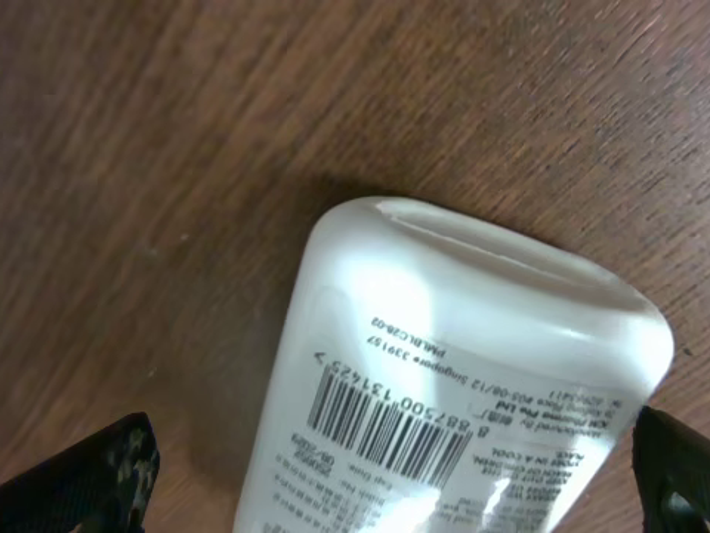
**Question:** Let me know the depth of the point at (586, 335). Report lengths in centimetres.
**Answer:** 6.9 cm.

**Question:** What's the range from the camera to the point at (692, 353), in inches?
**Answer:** 3.8 in.

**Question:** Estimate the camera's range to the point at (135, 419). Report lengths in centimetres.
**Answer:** 9.1 cm.

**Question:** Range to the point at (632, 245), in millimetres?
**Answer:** 90 mm.

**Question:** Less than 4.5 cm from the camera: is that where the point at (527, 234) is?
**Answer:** No.

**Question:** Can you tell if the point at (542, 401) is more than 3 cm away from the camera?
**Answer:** Yes.

